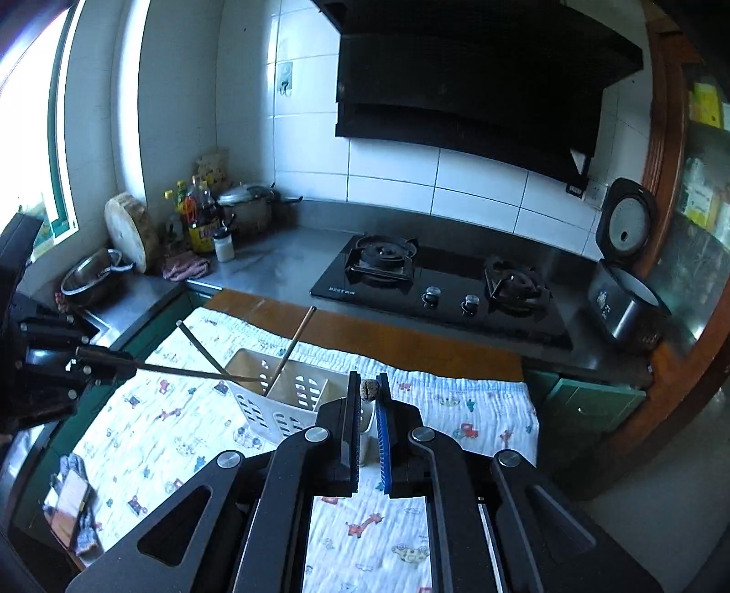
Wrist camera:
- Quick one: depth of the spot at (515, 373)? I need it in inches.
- 20.7 inches
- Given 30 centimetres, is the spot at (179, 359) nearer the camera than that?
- nope
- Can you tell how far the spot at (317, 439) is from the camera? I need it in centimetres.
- 7.4 centimetres
